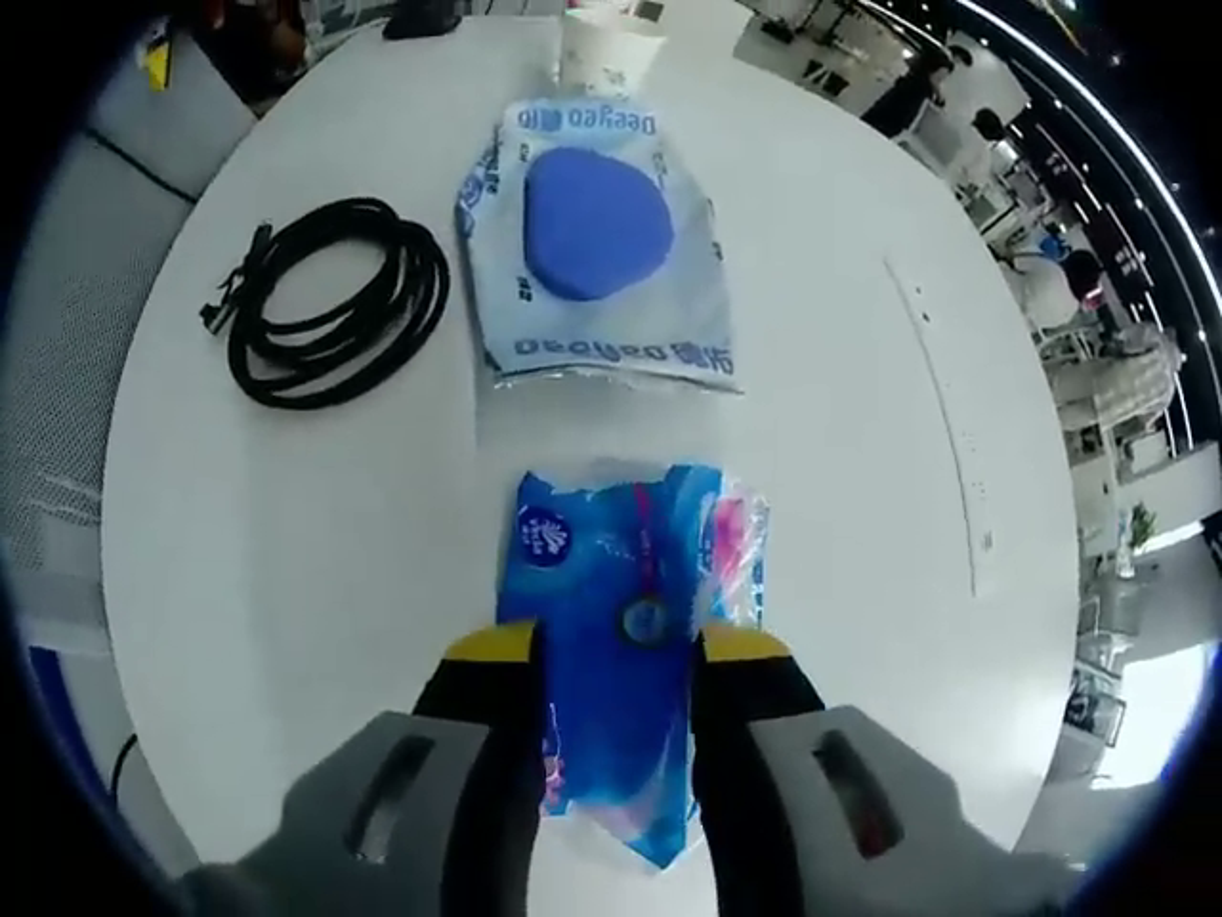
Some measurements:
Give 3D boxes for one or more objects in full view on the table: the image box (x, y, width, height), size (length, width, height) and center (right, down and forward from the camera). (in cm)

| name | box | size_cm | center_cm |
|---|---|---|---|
| white blue plastic bag | [456, 99, 285, 293] | [20.9, 12.8, 2.5] | [-1.1, -12.5, 17.3] |

